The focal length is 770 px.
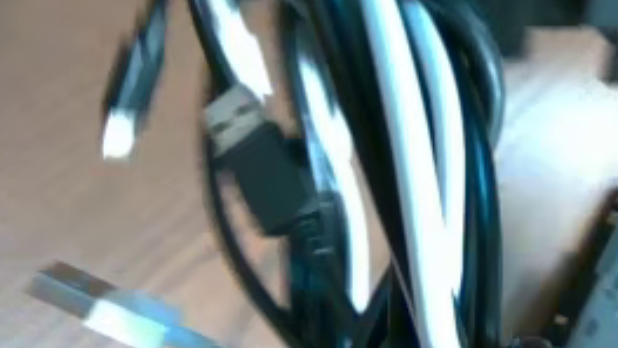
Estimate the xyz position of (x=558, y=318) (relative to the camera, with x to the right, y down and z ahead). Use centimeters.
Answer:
(17.5, 10.3, 52.6)

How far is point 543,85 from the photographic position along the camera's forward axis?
21.35 inches

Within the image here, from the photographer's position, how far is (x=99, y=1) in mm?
329

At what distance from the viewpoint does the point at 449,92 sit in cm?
9.2

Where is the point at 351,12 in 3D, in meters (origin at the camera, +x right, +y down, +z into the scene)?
(0.005, -0.019, 0.091)

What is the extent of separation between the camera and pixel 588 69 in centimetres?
59.1

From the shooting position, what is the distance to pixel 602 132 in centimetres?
59.9

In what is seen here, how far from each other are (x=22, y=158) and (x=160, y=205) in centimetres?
5.8

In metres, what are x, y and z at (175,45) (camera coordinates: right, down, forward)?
(-0.057, -0.057, 0.350)

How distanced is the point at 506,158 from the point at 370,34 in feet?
1.429

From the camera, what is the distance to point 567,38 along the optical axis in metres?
0.571

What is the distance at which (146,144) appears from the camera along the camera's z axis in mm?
340

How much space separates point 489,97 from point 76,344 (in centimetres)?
25.7

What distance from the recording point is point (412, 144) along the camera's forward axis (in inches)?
3.40

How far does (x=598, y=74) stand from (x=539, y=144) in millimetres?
116

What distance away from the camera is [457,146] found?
0.091 metres

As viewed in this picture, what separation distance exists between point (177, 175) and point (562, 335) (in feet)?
0.985
